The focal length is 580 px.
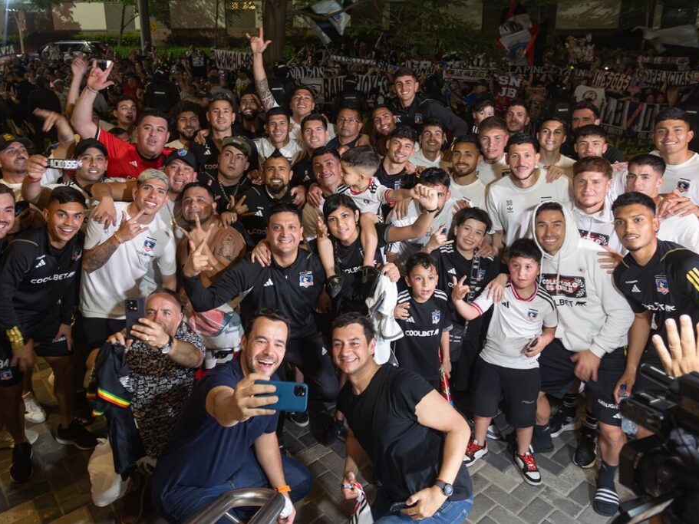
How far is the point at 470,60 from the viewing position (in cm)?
1449

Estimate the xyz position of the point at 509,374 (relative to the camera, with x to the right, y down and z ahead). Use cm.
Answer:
(132, 92, 482)

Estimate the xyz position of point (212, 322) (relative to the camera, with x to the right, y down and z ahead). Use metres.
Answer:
(-1.17, 0.52, 4.98)

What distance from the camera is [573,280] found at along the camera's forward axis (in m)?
4.76

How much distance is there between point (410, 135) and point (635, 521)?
14.4 ft

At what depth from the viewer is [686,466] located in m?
2.09

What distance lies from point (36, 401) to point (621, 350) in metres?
5.21

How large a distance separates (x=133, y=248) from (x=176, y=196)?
2.86ft

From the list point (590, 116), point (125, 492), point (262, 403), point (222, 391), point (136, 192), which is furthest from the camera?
point (590, 116)

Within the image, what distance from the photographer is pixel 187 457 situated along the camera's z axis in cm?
338

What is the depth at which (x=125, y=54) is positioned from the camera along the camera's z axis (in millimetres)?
38370

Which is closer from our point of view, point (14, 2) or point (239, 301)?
point (239, 301)

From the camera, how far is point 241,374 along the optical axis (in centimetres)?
344

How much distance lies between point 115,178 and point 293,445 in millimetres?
3234

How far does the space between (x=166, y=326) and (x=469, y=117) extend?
7.58 m

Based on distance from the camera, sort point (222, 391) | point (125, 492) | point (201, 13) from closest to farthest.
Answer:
point (222, 391) → point (125, 492) → point (201, 13)

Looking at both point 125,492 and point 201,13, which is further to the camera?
point 201,13

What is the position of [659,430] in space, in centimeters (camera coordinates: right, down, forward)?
(117, 64, 221)

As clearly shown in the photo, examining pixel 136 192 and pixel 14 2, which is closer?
pixel 136 192

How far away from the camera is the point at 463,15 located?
2919cm

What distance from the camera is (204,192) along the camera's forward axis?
5.15 m

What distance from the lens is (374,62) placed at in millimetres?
16341

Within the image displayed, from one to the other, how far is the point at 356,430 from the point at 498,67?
1308cm
